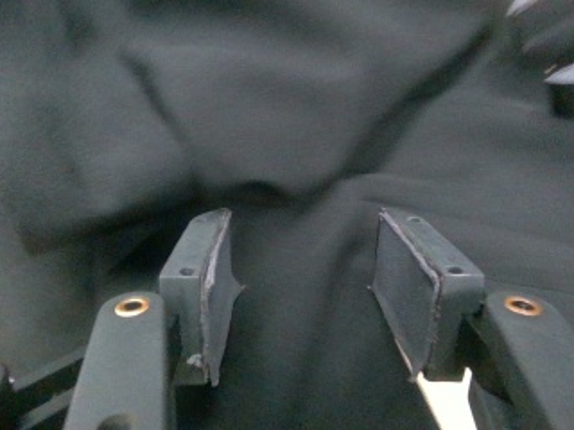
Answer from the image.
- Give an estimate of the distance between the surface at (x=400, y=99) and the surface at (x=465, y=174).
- 0.04 m
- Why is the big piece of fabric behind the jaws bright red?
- The fabric isn't bright red; it's a dark grey or blackish colour.
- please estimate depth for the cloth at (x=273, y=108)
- 0.13 m
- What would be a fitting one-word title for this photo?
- Gripper
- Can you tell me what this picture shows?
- Two dark grey gripper jaws are held open in front of a rumpled dark cloth, with a few partly visible pale and dark things at the right edge.
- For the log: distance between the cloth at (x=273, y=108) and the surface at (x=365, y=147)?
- 0.04 m
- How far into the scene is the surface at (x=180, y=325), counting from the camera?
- 0.07 m
